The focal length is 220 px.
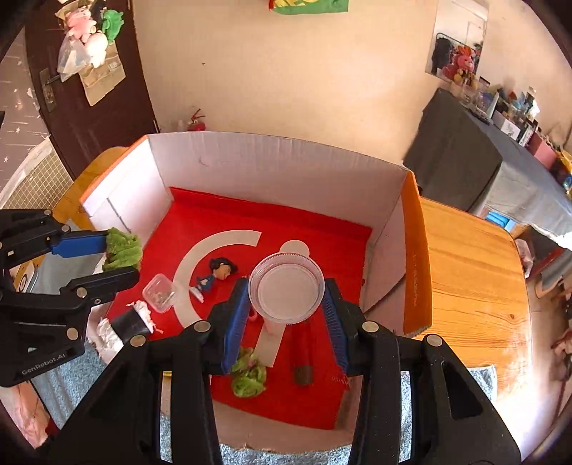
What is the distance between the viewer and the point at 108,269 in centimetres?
11.5

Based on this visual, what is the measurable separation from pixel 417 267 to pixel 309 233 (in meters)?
0.14

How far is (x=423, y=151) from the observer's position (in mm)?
953

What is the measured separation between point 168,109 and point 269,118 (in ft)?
2.54

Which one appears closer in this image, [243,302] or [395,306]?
[243,302]

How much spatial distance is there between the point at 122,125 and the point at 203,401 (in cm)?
164.1

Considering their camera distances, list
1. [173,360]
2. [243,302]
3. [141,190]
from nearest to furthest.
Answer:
[173,360] < [243,302] < [141,190]

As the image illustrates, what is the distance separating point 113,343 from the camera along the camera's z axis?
0.439 ft

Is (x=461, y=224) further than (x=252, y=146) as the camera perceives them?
Yes

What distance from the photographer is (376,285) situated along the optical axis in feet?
0.60

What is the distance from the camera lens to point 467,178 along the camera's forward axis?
55.9 cm

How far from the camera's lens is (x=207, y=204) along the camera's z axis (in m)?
0.26

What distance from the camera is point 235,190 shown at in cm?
23.7

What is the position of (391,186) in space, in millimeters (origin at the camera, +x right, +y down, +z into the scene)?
(92, -36, 173)

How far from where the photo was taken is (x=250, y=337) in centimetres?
17.9

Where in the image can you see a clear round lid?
[286,292]

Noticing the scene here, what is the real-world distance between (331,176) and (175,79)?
1.47 meters

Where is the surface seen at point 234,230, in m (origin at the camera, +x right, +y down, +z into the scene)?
(-0.057, 0.003, 0.250)
